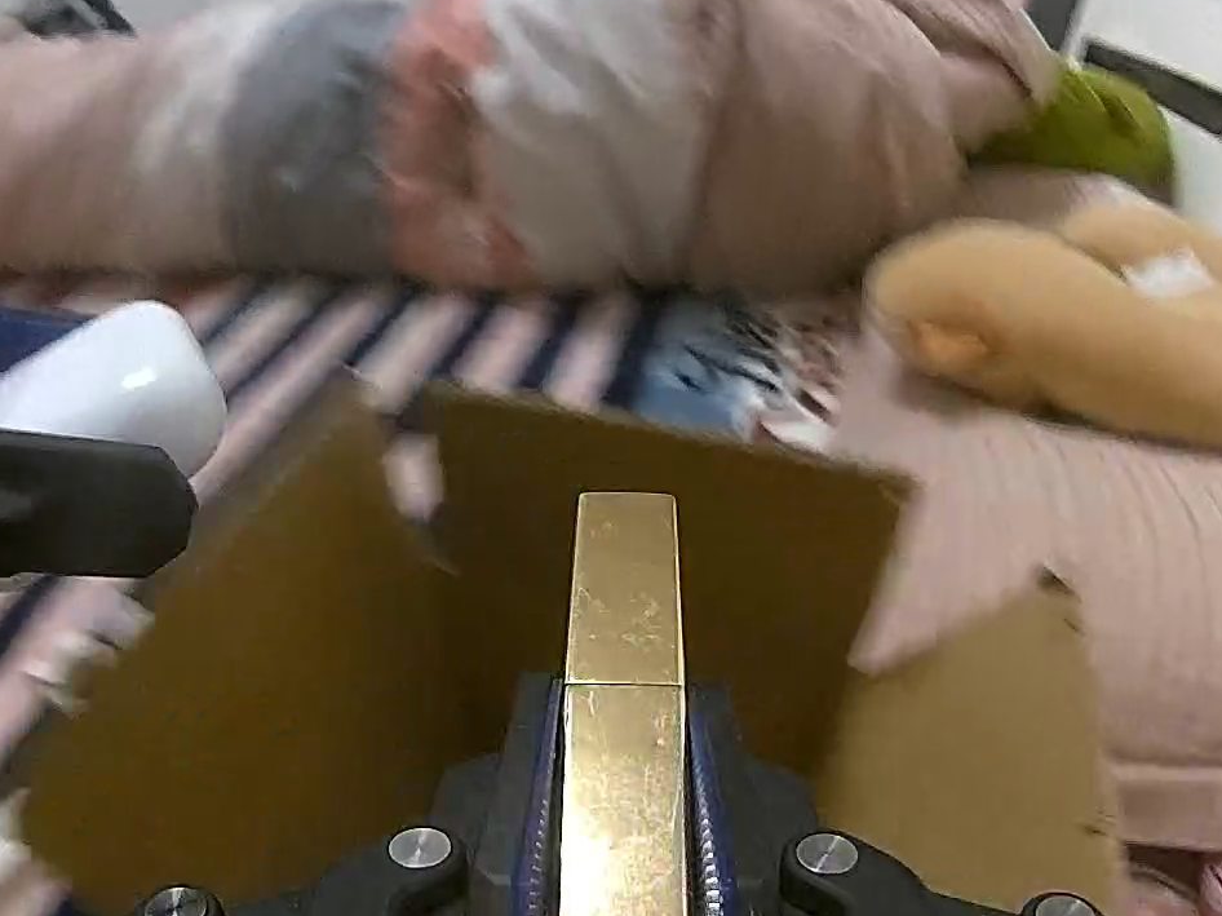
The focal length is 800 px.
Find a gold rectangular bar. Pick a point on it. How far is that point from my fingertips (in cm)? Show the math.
Where the fingertips would meet: at (615, 718), depth ≈ 12.9 cm
Gold rectangular bar: at (620, 867), depth ≈ 9.1 cm
Forward = object depth − fingertip depth = 9.1 − 12.9 = -3.8 cm
Right of the fingertips ≈ 0.0 cm
Down from the fingertips ≈ 0.9 cm
Straight-line distance = √(forward² + right² + down²) = √((-3.8)² + 0.0² + 0.9²) = 3.9 cm
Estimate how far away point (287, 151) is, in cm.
56.1
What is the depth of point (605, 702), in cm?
11.0
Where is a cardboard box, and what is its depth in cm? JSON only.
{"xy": [333, 651], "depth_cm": 20.7}
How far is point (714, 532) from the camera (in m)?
0.203
